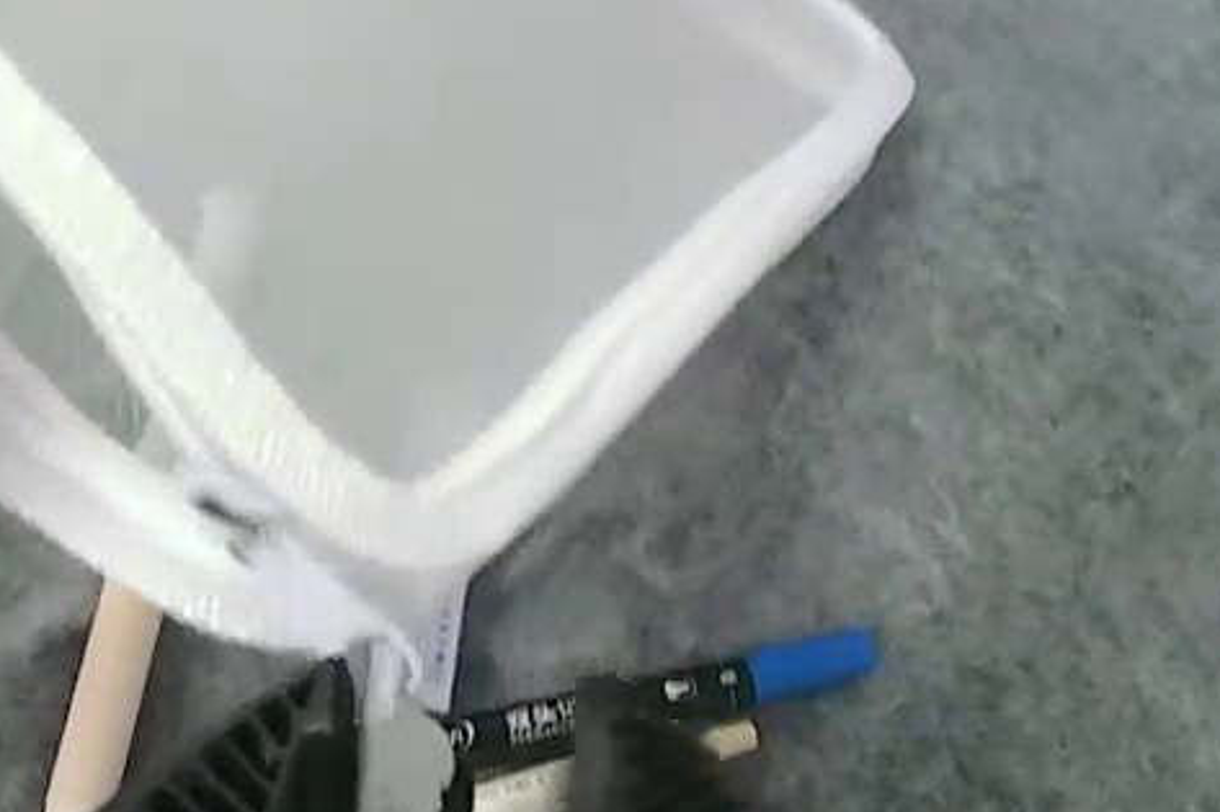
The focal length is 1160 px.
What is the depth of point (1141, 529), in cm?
23.7
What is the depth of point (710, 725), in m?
0.219
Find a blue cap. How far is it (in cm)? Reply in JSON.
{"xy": [787, 668], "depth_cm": 22.1}
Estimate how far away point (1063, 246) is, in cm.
25.1
